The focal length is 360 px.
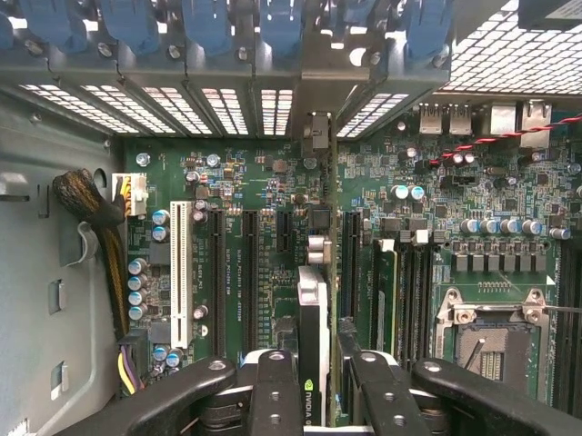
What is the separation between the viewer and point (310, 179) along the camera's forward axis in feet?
0.722

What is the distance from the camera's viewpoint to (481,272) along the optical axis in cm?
22.8

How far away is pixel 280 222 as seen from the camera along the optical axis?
0.219 meters

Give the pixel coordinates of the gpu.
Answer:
[312, 309]

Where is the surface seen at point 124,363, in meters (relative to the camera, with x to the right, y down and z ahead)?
(-0.089, 0.076, 0.190)

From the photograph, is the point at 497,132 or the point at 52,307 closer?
the point at 52,307

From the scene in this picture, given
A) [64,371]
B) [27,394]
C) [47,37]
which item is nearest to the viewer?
[47,37]

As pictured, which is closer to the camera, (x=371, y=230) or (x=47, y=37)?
(x=47, y=37)

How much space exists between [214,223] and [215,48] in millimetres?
127

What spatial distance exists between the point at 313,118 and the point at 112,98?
0.079m

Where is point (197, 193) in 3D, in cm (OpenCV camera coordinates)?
(-5.6, -1.8, 21.6)

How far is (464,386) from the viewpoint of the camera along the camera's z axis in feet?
0.300

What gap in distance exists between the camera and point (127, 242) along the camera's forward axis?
0.705ft

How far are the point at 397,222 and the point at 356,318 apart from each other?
0.212 ft

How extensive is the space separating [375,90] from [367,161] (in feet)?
0.336

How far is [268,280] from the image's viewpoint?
0.726ft

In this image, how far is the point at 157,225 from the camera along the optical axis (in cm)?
21.4

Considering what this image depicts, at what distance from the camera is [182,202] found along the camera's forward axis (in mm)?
205
